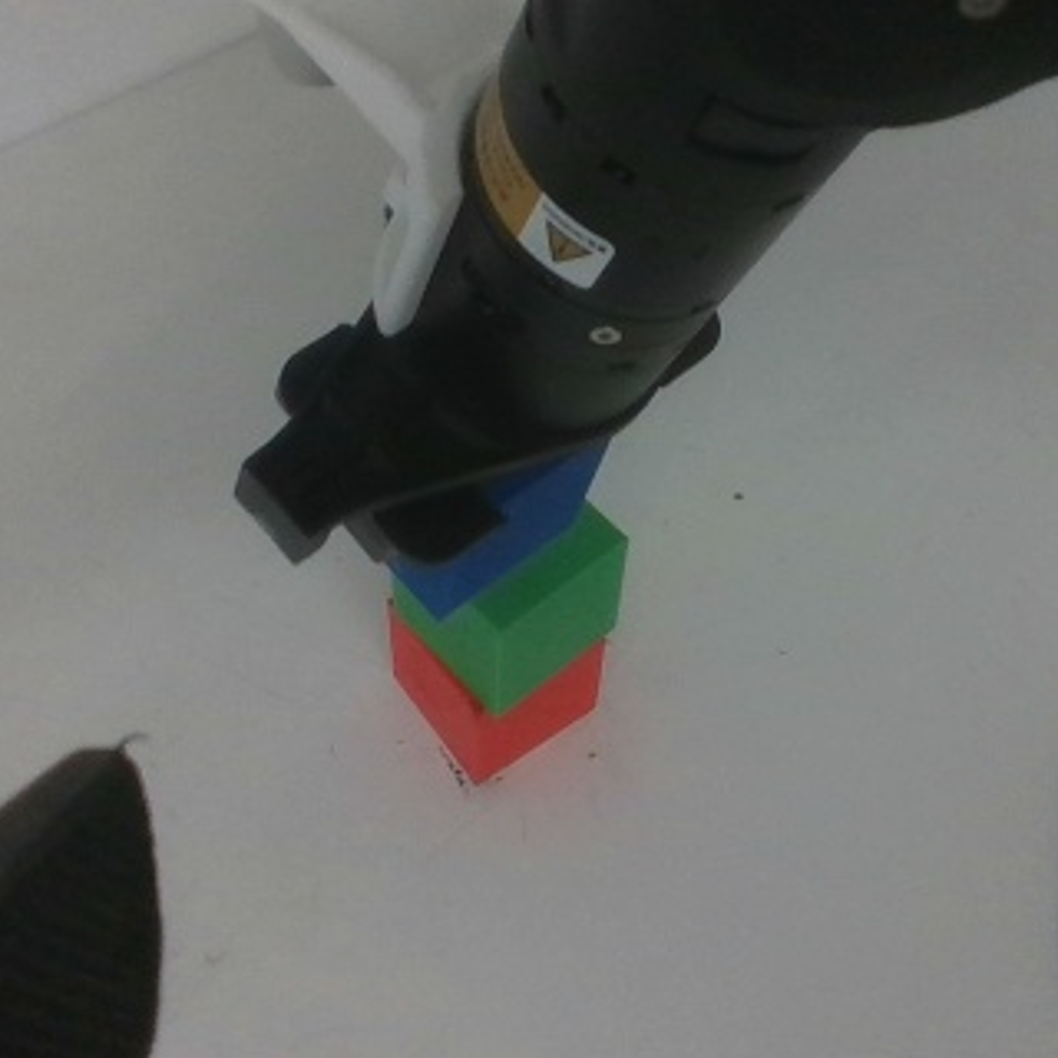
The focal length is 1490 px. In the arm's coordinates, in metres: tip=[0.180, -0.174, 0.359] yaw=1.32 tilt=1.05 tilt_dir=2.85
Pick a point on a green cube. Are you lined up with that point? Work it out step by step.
Green cube: at (543, 603)
Going straight down, the gripper lands: below the picture
Offset right in the picture ≈ 0.007 m
Offset up in the picture ≈ 0.175 m
Picture right, in the arm's axes = (cos(yaw), sin(yaw)) = (cos(1.32), sin(1.32)) = (0.248, 0.969)
Picture up, in the arm's axes = (-sin(yaw), cos(yaw)) = (-0.969, 0.248)
Move = offset right * picture right + offset up * picture up = 0.007 * (0.248, 0.969) + 0.175 * (-0.969, 0.248) = (-0.168, 0.050) m
Target = tip + move = (0.180, -0.174) + (-0.168, 0.050) = (0.012, -0.124) m
Length of the move = sqrt((-0.168)^2 + 0.050^2) = 0.175 m
Lined up (within 0.02 m)? 0.175 >= 0.02, so no
